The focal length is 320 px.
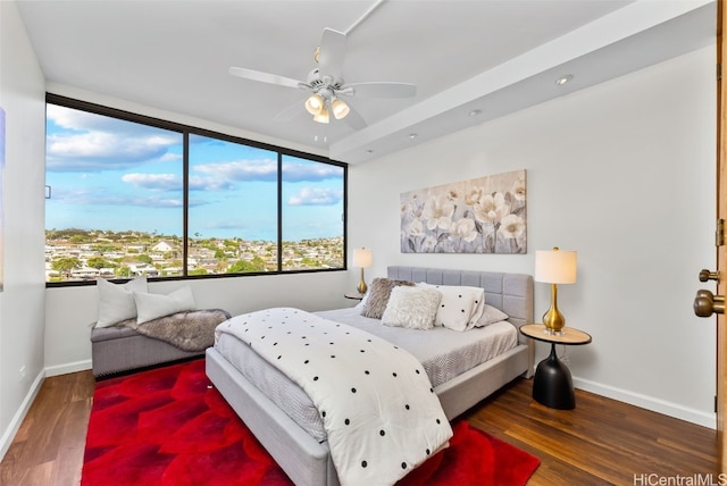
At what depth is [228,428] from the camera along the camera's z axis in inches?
85.9

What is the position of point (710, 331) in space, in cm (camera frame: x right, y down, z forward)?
(249, 63, 227)

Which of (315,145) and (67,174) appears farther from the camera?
(315,145)

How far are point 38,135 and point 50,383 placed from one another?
227cm

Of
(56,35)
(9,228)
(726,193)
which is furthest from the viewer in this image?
(56,35)

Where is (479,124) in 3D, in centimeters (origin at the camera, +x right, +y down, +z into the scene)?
(133, -135, 361)

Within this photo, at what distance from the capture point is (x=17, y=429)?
216 centimetres

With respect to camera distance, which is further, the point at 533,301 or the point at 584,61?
the point at 533,301

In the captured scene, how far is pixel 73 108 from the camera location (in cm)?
334

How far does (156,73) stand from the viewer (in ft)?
9.78

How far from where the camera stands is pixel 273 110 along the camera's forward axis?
148 inches

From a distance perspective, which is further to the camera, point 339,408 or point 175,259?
point 175,259

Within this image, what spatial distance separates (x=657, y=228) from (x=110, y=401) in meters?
4.58

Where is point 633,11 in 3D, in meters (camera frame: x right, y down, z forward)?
(1.80, -1.54, 2.11)

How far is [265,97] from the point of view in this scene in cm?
342

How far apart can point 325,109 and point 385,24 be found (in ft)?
2.43

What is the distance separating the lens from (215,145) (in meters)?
4.27

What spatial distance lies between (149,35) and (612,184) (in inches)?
156

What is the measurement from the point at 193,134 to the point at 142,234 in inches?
55.0

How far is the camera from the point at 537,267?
2678 mm

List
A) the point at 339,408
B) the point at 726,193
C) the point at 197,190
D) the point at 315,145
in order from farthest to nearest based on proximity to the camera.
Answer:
the point at 315,145 → the point at 197,190 → the point at 339,408 → the point at 726,193

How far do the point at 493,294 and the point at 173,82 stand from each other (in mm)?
3904

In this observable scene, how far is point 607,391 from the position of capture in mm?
2697
